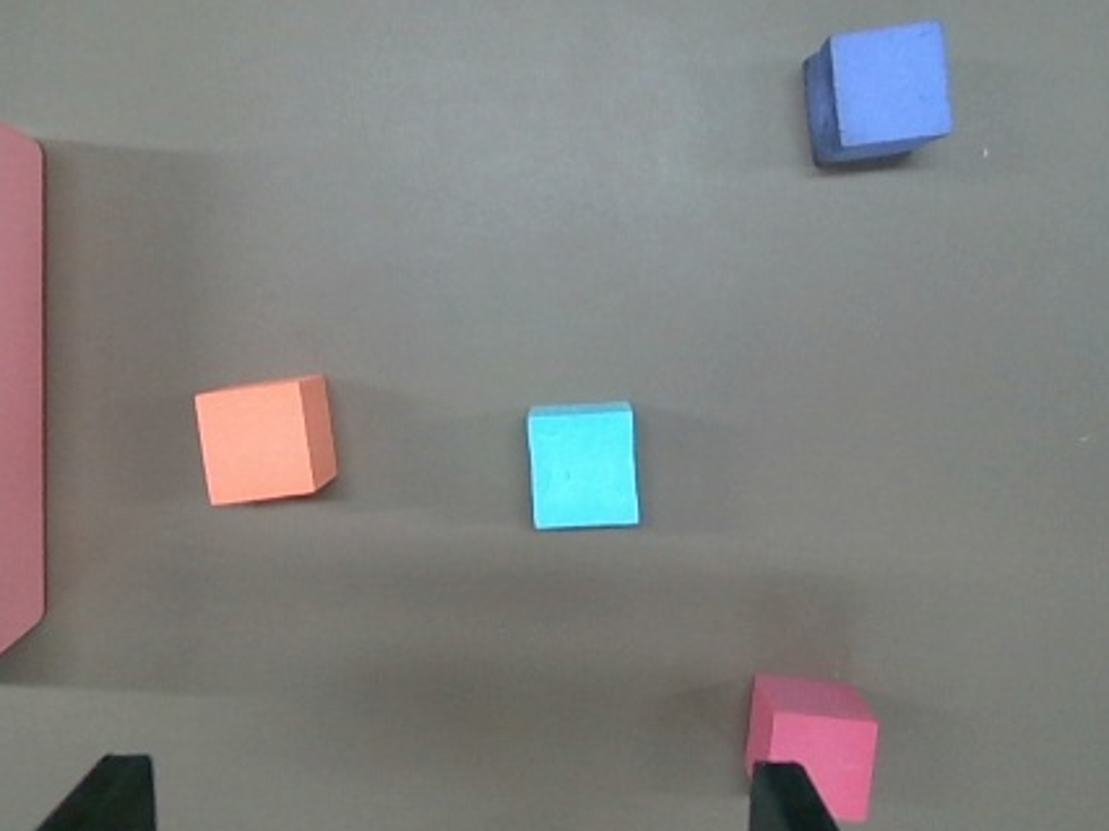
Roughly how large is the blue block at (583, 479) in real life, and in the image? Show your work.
Real size ≈ 6.7 cm
Edge pixels: (579, 404), (587, 526)
Apparent size = √((587 - 579)² + (526 - 404)²) = 122 px
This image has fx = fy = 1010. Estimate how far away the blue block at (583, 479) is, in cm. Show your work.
Distance = focal length · real size / apparent size = 1010 · 6.7 / 122 = 55.5 cm
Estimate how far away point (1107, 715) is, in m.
0.61
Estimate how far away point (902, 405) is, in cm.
59.8
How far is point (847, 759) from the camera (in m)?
0.56
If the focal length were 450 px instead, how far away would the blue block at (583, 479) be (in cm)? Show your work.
Distance = focal length · real size / apparent size = 450 · 6.7 / 122 = 24.7 cm
